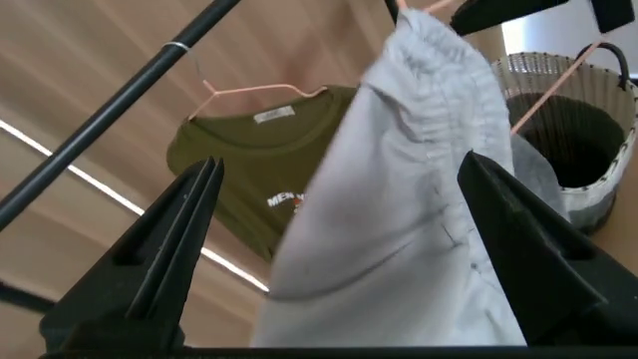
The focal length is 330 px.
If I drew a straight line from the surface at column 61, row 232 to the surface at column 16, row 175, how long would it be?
12 centimeters
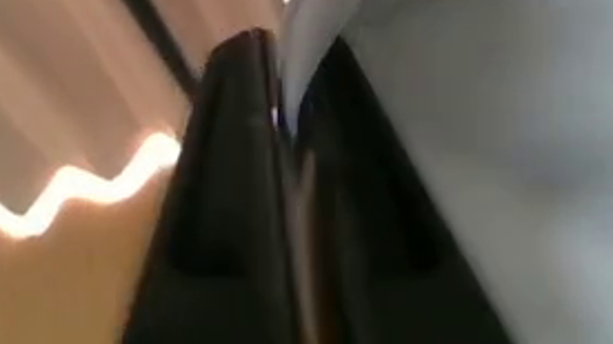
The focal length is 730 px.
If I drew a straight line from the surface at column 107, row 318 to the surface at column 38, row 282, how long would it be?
14 centimeters
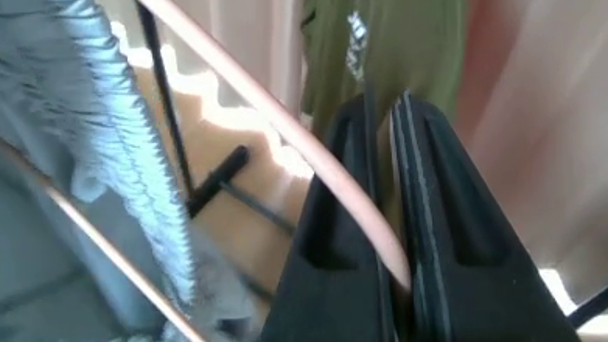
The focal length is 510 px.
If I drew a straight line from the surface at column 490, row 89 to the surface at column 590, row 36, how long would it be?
17 centimeters
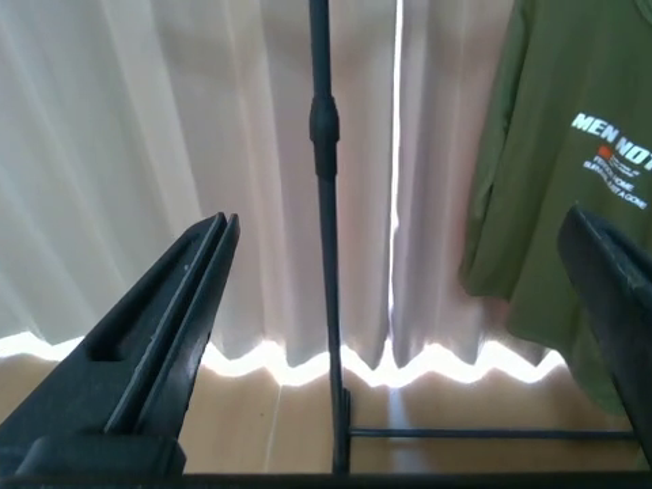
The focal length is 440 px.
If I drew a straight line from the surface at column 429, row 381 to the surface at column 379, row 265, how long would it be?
39 centimeters
